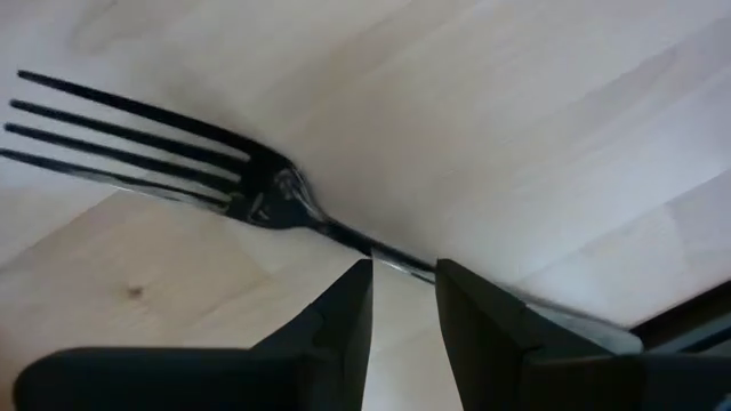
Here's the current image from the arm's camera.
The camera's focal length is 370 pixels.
Given the fingertips' 9 cm straight-line range, does the dark metal fork at (263, 195) lie out of range? Format: JSON Answer: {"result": false}
Which side of the black frame rail at (697, 325) is the dark metal fork at (263, 195) on in the image, left or right? Format: JSON Answer: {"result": "left"}
To place the black frame rail at (697, 325) at the dark metal fork at (263, 195), would a person move it down or up in the picture? Format: JSON Answer: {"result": "up"}
